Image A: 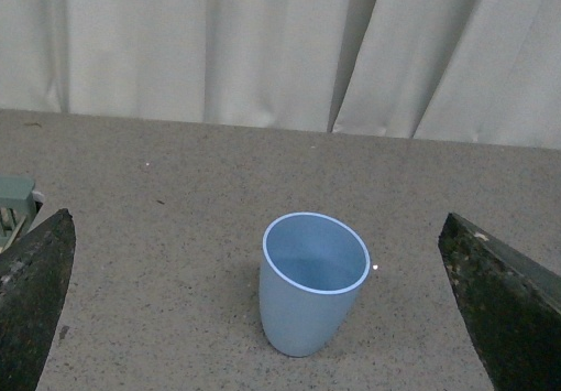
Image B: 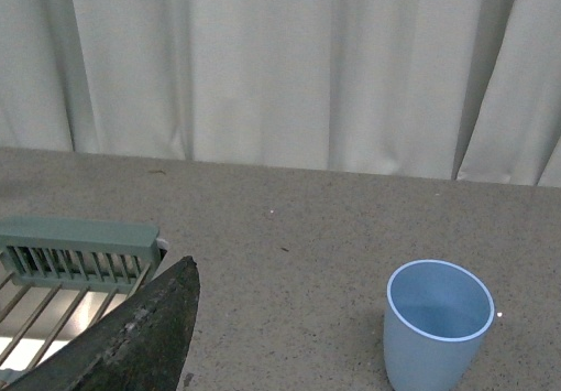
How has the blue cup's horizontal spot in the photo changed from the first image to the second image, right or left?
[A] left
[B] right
B
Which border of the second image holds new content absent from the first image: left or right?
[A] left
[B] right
A
